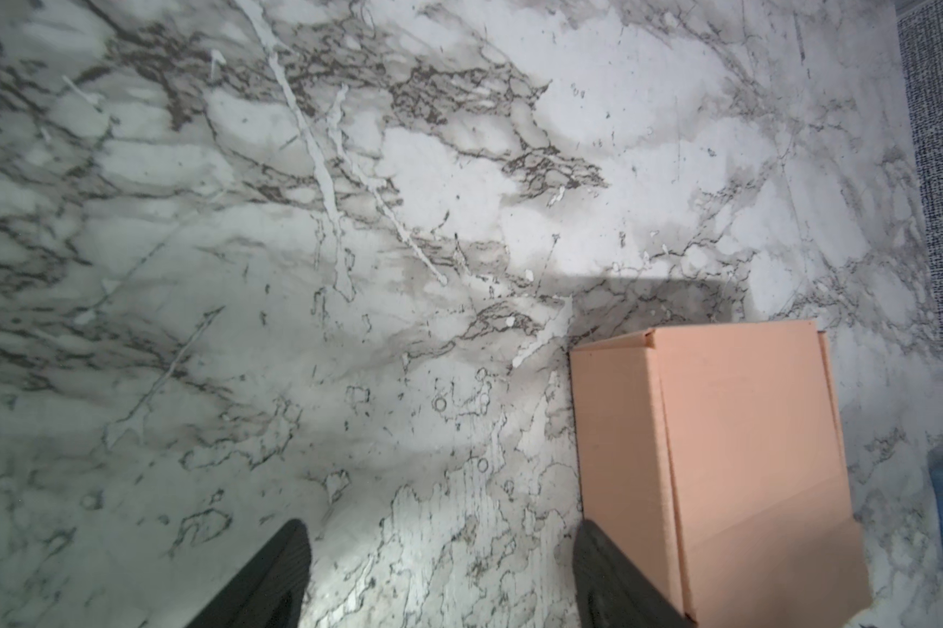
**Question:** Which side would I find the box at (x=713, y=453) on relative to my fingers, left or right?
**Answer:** Right, judging by the image.

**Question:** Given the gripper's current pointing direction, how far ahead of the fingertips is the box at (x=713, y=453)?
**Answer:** It's 0.040 m.

